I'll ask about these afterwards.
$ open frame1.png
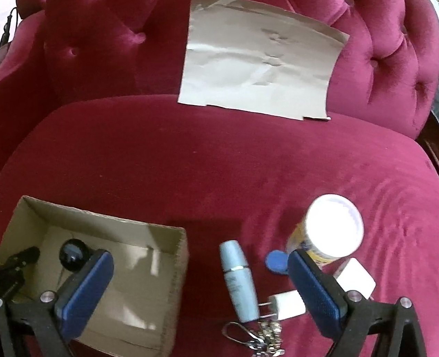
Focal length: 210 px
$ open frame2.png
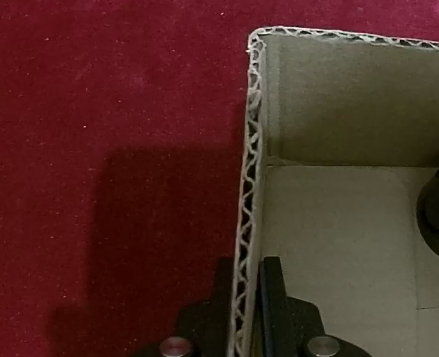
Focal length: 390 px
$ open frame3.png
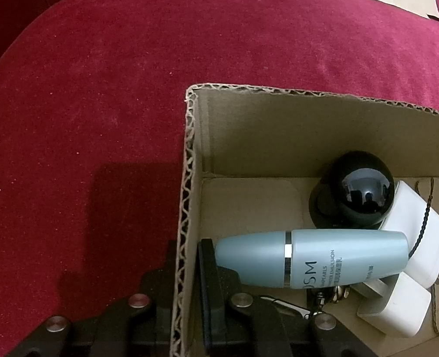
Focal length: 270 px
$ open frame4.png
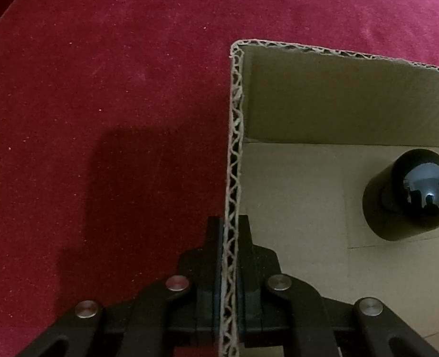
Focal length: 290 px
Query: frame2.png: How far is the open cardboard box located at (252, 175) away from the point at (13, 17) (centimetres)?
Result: That's roughly 23.2 cm.
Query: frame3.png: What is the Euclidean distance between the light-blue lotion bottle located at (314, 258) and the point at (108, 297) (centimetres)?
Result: About 10.0 cm, straight-line.
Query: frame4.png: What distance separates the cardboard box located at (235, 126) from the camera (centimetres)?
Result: It's roughly 8.0 cm from the lens.
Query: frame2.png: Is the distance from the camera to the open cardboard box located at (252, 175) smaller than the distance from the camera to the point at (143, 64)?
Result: yes
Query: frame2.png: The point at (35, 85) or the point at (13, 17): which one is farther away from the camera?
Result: That would be the point at (13, 17).
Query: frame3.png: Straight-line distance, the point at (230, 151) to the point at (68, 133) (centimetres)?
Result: approx 11.9 cm
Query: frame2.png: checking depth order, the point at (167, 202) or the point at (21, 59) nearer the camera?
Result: the point at (167, 202)
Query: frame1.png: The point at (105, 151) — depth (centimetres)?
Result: 31.7 cm from the camera.
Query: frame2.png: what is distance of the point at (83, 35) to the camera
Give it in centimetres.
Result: It's about 20.1 cm away.
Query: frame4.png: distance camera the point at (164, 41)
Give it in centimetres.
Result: Looks like 18.0 cm.
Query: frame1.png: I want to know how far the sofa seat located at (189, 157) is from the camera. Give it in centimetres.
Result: Roughly 31.4 cm from the viewpoint.
